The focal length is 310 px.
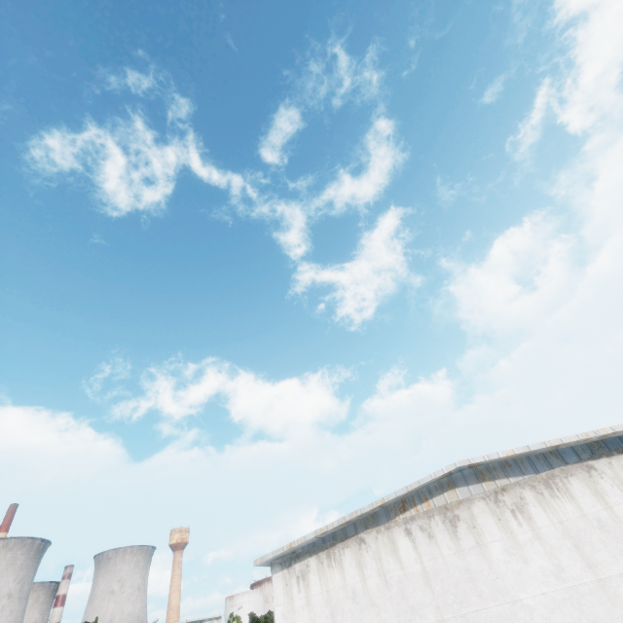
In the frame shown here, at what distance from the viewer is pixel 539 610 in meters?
8.76

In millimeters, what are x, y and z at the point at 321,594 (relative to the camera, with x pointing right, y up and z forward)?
(363, -10043, 11062)

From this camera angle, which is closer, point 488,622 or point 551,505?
point 488,622

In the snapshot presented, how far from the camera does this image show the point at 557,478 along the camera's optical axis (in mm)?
10188

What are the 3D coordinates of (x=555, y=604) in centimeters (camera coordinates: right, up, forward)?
(681, -819, 870)

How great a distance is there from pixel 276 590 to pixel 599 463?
12030 millimetres

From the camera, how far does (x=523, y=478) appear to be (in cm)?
1055

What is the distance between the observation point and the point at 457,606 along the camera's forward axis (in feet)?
31.1

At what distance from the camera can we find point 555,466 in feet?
34.0

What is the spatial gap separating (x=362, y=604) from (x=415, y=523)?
121 inches

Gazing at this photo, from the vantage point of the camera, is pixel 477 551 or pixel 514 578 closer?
pixel 514 578

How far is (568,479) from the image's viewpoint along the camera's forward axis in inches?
396

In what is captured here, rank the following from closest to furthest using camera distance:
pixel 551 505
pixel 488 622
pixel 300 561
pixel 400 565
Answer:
pixel 488 622, pixel 551 505, pixel 400 565, pixel 300 561

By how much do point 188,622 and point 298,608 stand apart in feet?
210

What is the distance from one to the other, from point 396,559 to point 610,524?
648 cm

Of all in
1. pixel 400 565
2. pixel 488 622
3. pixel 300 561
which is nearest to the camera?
pixel 488 622

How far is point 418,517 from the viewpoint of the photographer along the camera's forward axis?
36.6 ft

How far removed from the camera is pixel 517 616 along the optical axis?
8867 mm

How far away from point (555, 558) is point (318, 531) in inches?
293

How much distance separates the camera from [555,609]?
8.65 metres

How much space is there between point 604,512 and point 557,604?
2929 mm

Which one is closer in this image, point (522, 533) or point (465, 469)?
point (522, 533)

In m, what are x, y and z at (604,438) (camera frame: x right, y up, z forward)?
(9.61, -4.17, 10.23)
